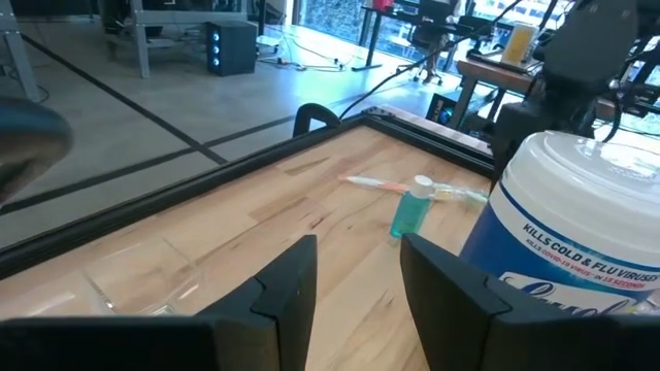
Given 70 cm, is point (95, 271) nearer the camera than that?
yes
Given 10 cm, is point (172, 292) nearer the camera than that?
no
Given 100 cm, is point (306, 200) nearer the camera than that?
yes
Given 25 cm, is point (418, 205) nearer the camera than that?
no
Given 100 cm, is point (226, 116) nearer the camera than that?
no
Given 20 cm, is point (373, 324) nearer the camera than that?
no
